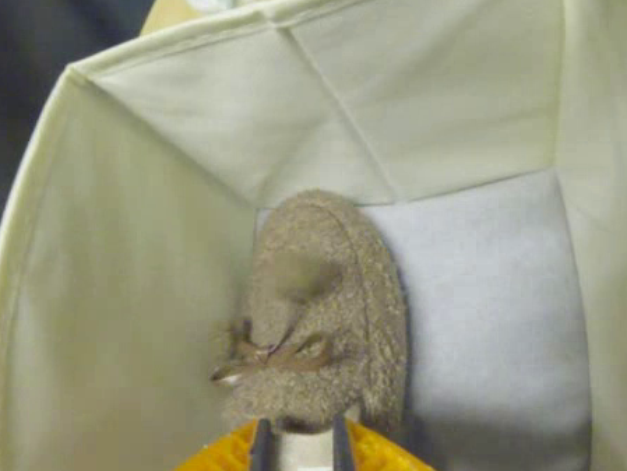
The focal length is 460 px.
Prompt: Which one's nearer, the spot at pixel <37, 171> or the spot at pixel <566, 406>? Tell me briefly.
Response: The spot at pixel <37, 171>, I think.

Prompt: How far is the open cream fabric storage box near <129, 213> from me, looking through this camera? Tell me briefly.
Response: Depth: 168 millimeters.

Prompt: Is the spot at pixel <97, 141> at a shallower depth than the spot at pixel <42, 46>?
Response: Yes

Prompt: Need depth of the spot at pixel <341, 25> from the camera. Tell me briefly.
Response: The camera is 131 millimeters from the spot at pixel <341, 25>.

